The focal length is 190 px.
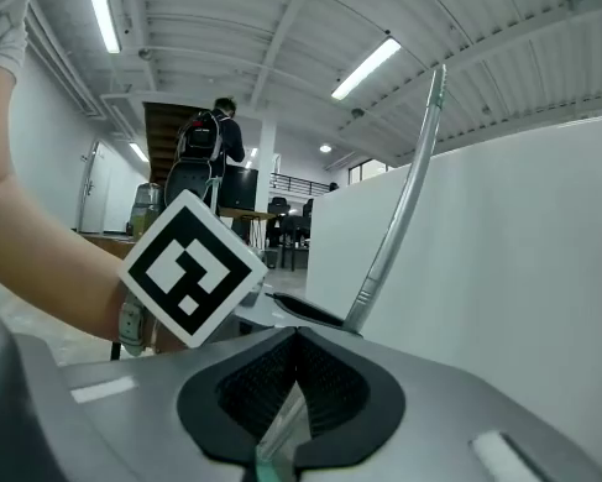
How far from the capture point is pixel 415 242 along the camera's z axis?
26.8cm

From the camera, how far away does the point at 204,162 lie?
1.25 meters

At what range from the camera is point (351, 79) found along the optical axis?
1.81 m

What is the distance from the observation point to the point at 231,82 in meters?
2.24

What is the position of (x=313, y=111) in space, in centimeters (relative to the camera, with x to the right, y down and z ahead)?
(21.8, -233.0, 296.8)

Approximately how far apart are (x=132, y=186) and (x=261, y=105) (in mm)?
4578

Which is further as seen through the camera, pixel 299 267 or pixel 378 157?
pixel 378 157

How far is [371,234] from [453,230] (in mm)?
158

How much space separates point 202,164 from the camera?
1241mm

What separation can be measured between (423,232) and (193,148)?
1.60 m

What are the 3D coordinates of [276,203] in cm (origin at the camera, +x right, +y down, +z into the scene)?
(-51.2, -78.3, 379.4)

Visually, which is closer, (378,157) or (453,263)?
(453,263)

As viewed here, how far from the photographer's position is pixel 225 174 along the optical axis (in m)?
1.77

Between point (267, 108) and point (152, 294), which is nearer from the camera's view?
point (152, 294)

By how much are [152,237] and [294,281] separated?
2.00 metres

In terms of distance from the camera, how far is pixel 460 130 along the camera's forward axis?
8.527 ft

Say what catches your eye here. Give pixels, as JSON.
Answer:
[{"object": "handle", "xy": [406, 215]}]

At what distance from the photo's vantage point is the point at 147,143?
2828 mm
